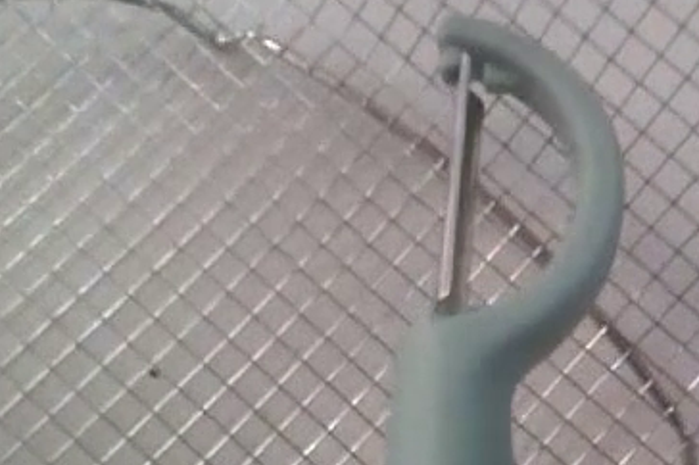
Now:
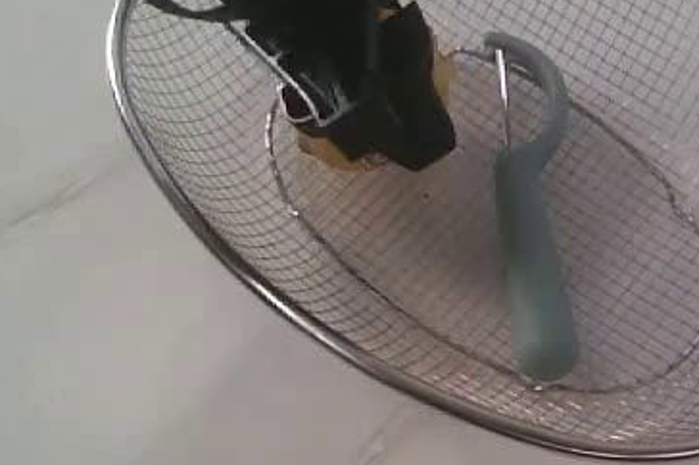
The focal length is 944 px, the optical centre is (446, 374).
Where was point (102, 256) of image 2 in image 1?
out of view
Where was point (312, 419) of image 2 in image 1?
out of view
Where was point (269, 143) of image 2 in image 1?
out of view
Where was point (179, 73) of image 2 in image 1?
out of view
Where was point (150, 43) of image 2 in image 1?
out of view
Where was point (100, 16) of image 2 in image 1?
out of view
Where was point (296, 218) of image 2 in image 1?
out of view
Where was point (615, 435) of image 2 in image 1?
out of view
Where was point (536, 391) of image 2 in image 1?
out of view
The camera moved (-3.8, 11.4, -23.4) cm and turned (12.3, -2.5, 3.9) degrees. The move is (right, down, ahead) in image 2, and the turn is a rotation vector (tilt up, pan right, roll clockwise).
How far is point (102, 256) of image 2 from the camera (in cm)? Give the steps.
Same point in image 1: out of view, so can't triangulate
Depth ≈ 40.3 cm
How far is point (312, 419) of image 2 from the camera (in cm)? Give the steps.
Same point in image 1: out of view, so can't triangulate
Depth ≈ 36.9 cm
